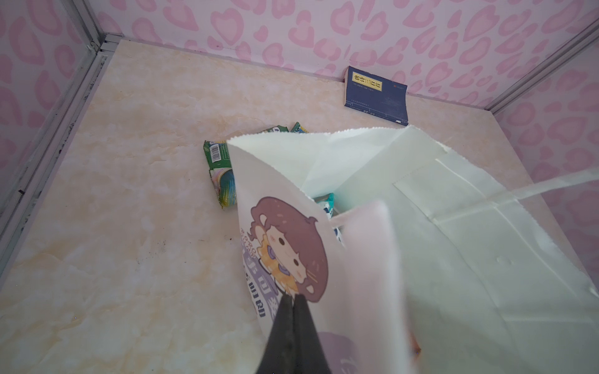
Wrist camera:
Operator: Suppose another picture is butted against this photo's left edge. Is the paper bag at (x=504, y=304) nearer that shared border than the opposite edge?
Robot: no
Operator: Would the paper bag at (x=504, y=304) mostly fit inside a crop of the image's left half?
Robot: no
